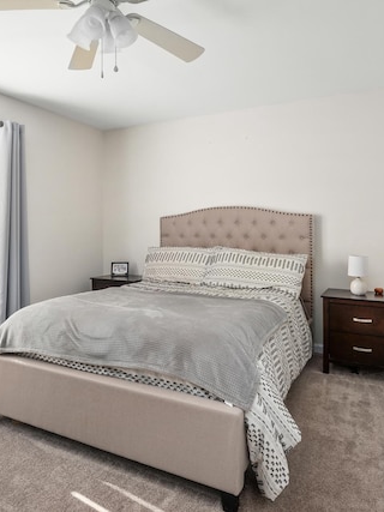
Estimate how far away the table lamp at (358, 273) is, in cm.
313.5
